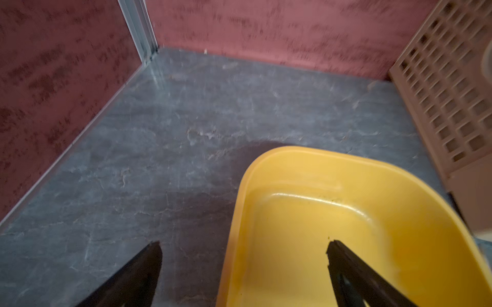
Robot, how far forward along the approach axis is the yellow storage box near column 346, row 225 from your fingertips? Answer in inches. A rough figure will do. 3 inches.
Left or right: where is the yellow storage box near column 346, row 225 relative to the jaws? Right.
